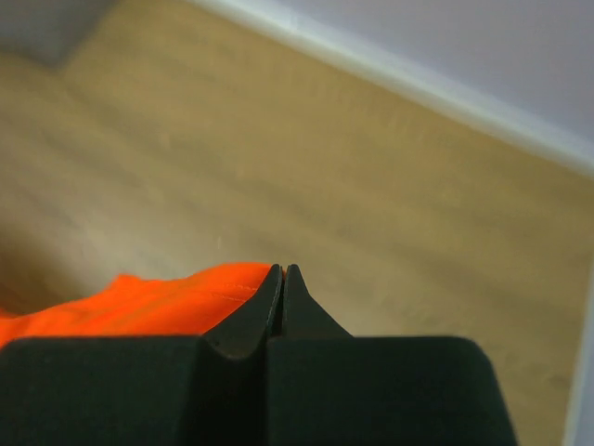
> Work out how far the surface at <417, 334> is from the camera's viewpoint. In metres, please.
About 0.412 metres from the camera.
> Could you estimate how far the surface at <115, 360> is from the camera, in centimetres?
Approximately 3.3 centimetres.
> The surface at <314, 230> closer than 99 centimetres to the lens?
yes
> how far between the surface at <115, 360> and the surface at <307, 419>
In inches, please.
approx 0.7 inches
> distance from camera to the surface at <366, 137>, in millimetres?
Looks like 508 millimetres.
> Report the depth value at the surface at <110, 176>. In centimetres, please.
Its depth is about 45.1 centimetres.
